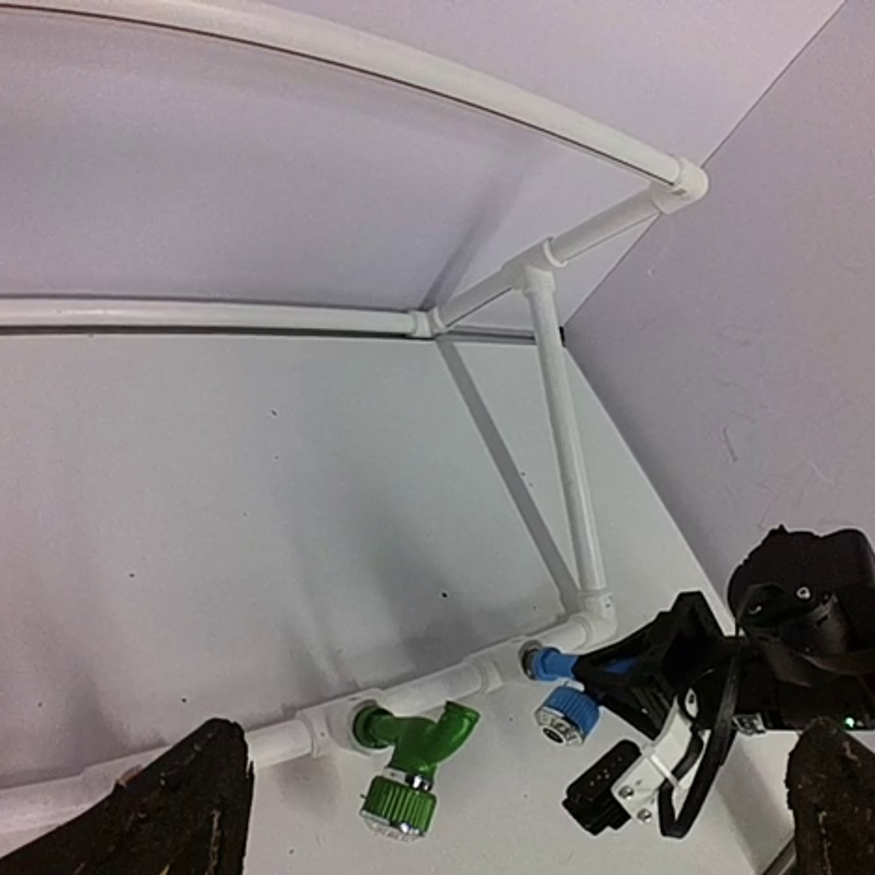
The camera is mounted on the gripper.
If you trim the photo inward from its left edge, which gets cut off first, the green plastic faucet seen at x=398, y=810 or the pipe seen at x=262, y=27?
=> the pipe
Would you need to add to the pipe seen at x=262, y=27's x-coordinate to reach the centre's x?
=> yes
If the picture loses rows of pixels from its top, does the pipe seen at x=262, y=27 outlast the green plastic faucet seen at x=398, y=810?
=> no
